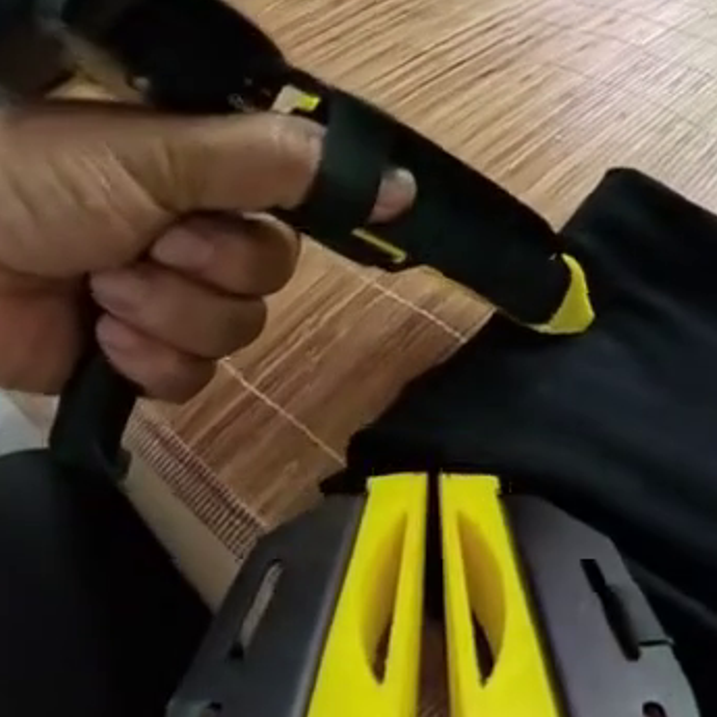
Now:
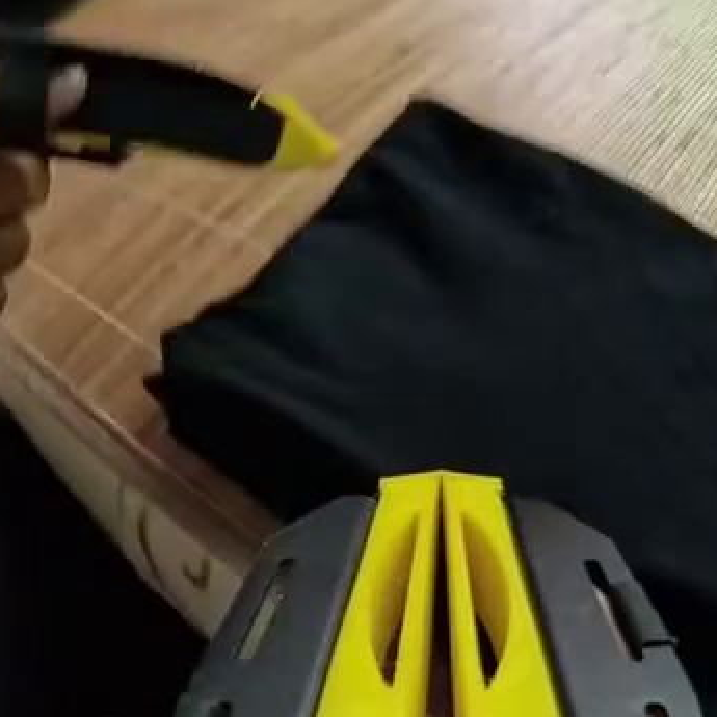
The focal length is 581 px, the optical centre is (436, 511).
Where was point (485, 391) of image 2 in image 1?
out of view
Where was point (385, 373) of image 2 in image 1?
[620, 507]
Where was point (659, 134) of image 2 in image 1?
out of view
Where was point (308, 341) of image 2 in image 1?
[528, 459]
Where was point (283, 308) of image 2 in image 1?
[493, 411]
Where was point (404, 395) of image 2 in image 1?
[644, 538]
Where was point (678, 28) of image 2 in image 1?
out of view
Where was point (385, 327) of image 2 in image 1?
[615, 448]
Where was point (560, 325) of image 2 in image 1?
out of view
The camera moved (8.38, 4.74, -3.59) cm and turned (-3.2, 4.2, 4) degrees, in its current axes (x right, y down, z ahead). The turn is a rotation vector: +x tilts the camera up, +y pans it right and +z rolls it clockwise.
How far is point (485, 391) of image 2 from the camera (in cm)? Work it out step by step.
Same point in image 1: out of view, so can't triangulate
Depth ~ 27.2 cm
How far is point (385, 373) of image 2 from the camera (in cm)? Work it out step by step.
Same point in image 1: (620, 507)
Lens distortion: small
With the camera's turn undone = (620, 507) rotated by (3.2, -4.2, -4) degrees = (573, 464)
Disparity in x = 573 - 385 = 188 px
Pixels from centre = 573 - 436 = 137 px
Depth = (focal length * move right - pixels from centre * move ahead) / disparity = (581 * 8.38 - 137 * (-3.59)) / 188 = (4868.78 - (-491.83)) / 188 = 5360.61 / 188 = 28.5 cm
